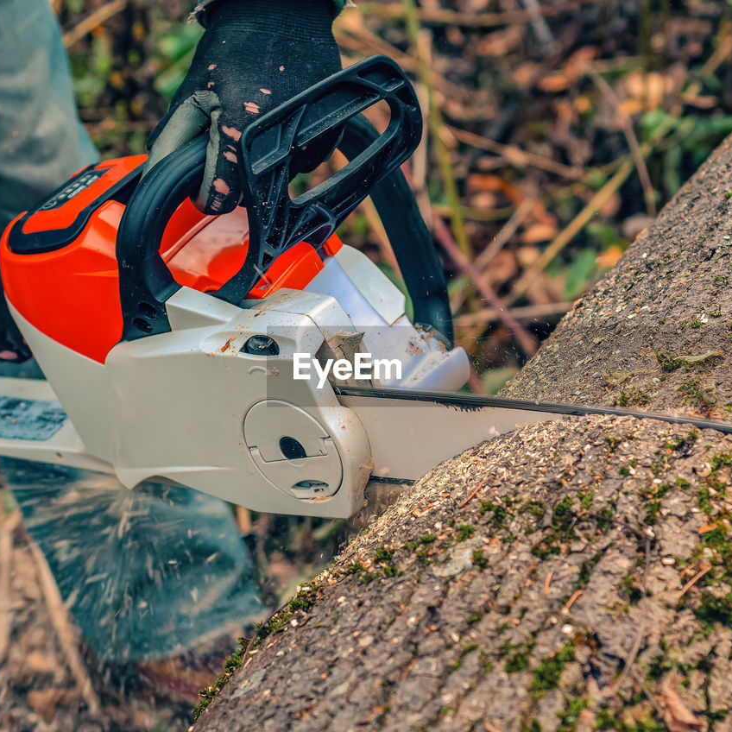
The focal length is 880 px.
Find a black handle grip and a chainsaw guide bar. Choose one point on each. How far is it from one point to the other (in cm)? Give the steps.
Black handle grip: pixel (298, 212), depth ≈ 59.2 cm
Chainsaw guide bar: pixel (502, 417), depth ≈ 55.1 cm
Gap in the image plane ≈ 19.1 cm
Depth gap = 59.2 − 55.1 = 4.1 cm
Straight-line distance = √(gap in the image plane² + depth gap²) = √(19.1² + 4.1²) = 19.5 cm
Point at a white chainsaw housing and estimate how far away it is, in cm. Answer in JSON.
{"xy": [208, 397], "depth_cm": 58.2}
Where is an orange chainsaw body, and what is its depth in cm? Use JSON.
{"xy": [85, 258], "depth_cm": 58.9}
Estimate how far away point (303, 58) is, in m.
0.648
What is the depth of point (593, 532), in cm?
45.6
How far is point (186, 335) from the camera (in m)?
0.576
